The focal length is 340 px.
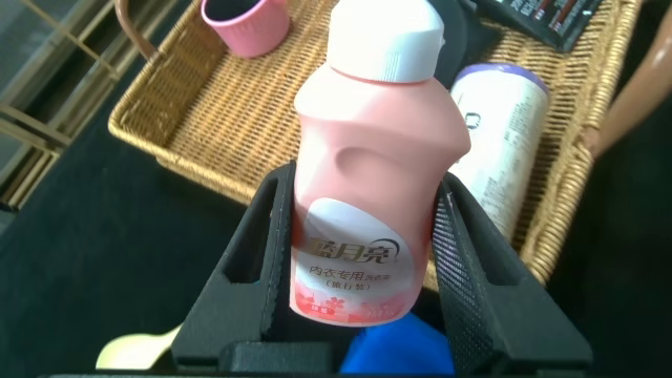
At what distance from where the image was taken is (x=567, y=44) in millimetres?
263

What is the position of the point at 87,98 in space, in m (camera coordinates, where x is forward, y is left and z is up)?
(1.438, 1.046, 0.400)

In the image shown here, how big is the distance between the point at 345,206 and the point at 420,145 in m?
0.026

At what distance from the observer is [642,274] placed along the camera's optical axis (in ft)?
0.661

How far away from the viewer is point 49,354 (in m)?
0.331

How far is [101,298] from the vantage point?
33.7 centimetres

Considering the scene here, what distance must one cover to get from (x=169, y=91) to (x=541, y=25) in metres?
0.358

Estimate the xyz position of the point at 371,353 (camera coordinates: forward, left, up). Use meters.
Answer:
(0.199, -0.022, -0.094)

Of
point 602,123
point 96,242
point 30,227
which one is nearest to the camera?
point 602,123

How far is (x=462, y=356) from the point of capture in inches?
3.40

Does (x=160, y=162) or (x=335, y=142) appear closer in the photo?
(x=335, y=142)

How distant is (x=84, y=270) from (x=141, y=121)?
0.561 feet

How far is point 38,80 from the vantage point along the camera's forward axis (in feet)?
4.366

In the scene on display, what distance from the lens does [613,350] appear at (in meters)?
0.191

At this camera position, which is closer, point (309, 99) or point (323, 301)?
point (309, 99)

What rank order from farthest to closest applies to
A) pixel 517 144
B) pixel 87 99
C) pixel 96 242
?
1. pixel 87 99
2. pixel 96 242
3. pixel 517 144

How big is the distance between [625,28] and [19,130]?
1726 mm

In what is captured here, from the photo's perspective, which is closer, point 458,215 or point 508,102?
point 458,215

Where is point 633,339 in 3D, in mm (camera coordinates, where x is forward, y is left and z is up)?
(190, -169, -83)

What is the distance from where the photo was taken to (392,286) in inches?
4.37

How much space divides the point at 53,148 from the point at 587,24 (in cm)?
173.7

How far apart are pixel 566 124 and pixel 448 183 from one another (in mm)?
195

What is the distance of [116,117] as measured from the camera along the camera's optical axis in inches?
12.85
